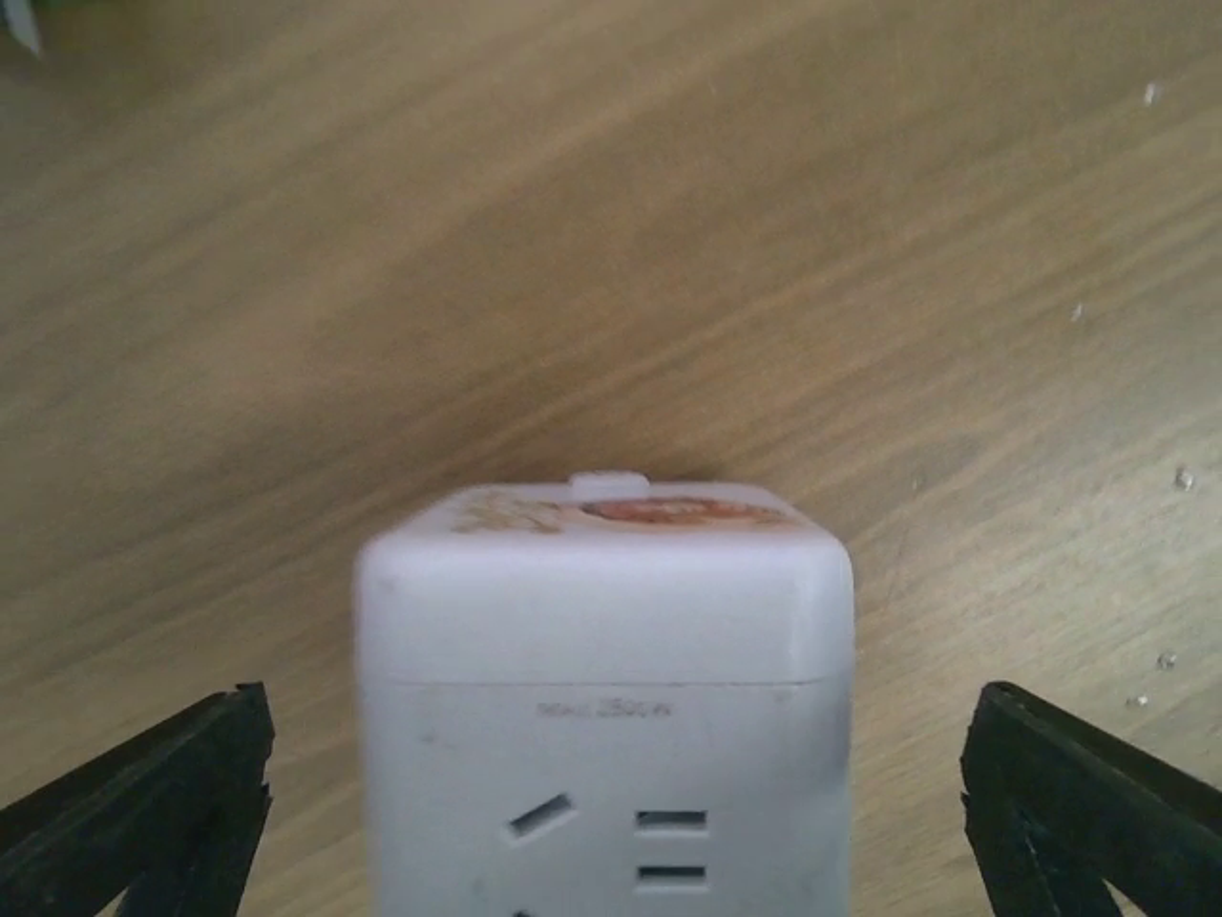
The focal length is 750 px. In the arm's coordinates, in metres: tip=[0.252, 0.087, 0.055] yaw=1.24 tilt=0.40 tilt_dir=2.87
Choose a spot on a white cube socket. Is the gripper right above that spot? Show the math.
White cube socket: pixel (602, 669)
Spot straight below the gripper: (614, 735)
Offset right in the image ≈ -0.001 m
Offset up in the image ≈ 0.015 m
Image right, in the arm's axes = (cos(yaw), sin(yaw)) = (cos(1.24), sin(1.24)) = (0.325, 0.946)
Image up, in the arm's axes = (-sin(yaw), cos(yaw)) = (-0.946, 0.325)
Move = offset right × image right + offset up × image up = -0.001 × (0.325, 0.946) + 0.015 × (-0.946, 0.325) = (-0.015, 0.004) m
Goal = tip + move = (0.252, 0.087) + (-0.015, 0.004) = (0.237, 0.091) m
Length of the move = √((-0.015)² + 0.004²) = 0.016 m
Lined up (within 0.02 m)? 0.016 < 0.02, so yes
